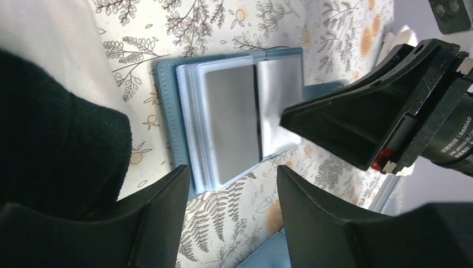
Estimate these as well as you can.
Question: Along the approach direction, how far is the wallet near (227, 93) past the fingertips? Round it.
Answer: 0.06 m

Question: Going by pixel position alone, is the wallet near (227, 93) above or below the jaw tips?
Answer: above

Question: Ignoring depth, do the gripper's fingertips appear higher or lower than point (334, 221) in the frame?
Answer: higher

